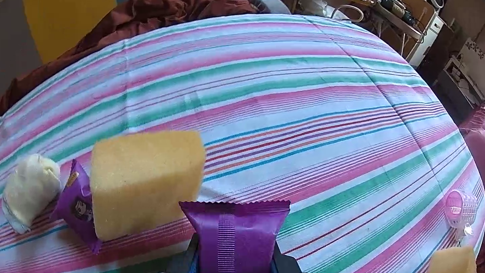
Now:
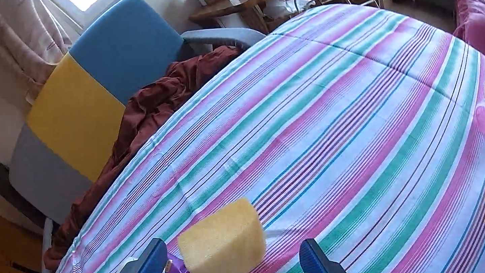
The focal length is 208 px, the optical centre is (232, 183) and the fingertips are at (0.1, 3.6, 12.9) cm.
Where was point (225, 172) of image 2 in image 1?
[183, 103]
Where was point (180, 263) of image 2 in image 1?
[85, 181]
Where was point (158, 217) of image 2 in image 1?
[87, 120]
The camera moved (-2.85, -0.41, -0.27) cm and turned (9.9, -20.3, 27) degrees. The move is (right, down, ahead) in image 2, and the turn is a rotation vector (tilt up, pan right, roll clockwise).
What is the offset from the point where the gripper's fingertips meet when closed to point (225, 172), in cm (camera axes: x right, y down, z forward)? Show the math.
In image 1: (183, 103)
Lens distortion: too large to triangulate
Depth: about 25.1 cm
Right of the camera = (x - centre x) * depth / focal length = (225 - 232) * 25.1 / 208 = -0.8 cm
Down from the camera = (y - centre y) * depth / focal length = (172 - 183) * 25.1 / 208 = -1.3 cm
From the fingertips = (right, down, depth) - fingertips = (-0.8, -1.3, 25.1) - (0.1, 3.6, 12.9) = (-0.9, -4.9, 12.2) cm
Between the fingers? no
